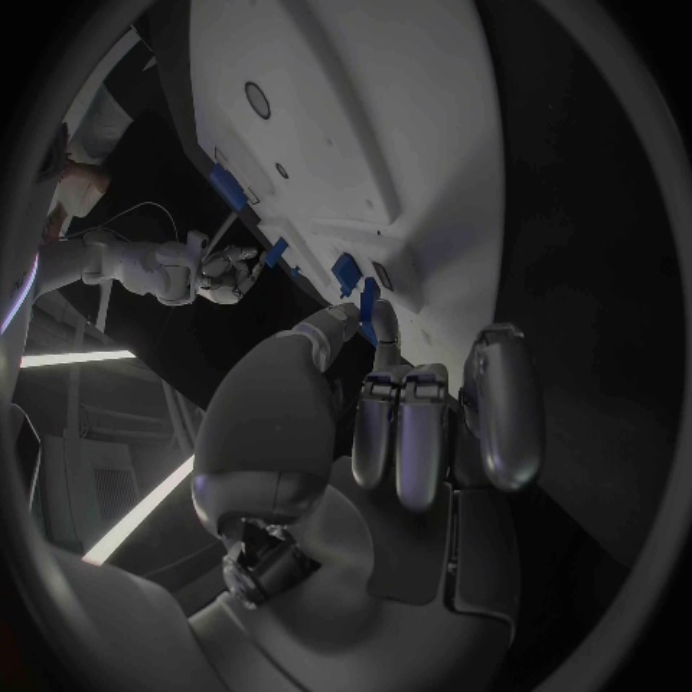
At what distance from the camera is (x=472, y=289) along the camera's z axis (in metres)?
0.094

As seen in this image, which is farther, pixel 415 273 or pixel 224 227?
pixel 224 227

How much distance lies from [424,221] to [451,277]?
0.032 metres

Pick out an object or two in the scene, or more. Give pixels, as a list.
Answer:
- small blue peg [368, 306]

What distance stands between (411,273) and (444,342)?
7.2 cm

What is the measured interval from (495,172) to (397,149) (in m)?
0.040

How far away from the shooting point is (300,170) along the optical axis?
0.105 meters

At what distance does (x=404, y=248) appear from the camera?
0.106 meters

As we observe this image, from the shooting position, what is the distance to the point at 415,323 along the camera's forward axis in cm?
18.2

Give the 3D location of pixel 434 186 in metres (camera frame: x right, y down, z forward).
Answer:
(0.035, -0.054, 0.066)

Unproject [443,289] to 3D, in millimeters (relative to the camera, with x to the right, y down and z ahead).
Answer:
(59, -30, 113)

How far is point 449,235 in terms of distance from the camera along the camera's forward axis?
0.264 feet

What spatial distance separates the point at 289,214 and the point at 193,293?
1.035 feet

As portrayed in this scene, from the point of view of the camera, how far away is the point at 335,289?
31.0 cm

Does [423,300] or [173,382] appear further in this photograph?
[173,382]

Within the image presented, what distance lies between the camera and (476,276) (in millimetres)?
85

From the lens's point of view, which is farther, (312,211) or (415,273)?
(312,211)

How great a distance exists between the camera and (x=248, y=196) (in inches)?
7.19
